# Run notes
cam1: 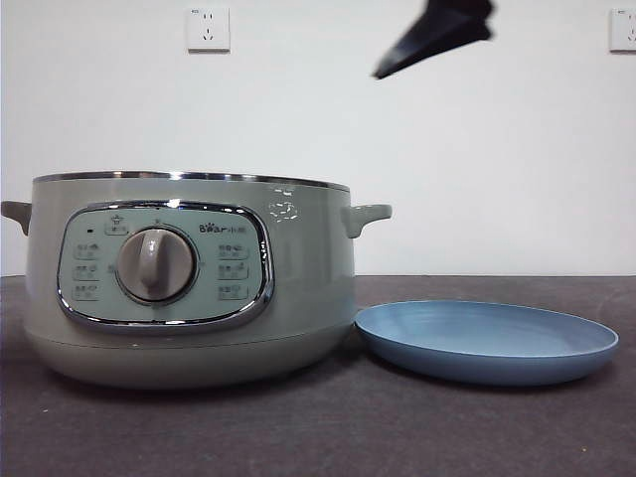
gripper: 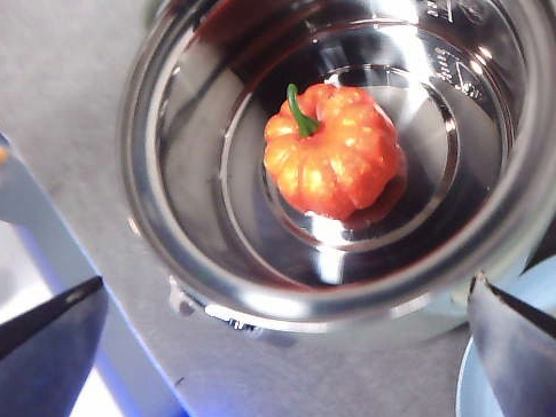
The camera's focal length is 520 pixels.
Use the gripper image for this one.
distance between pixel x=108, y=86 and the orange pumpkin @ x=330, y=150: 30 cm
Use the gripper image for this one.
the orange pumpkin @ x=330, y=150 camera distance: 28 cm
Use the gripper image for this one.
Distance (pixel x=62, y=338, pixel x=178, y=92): 24 cm
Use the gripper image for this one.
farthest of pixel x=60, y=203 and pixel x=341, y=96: pixel x=60, y=203
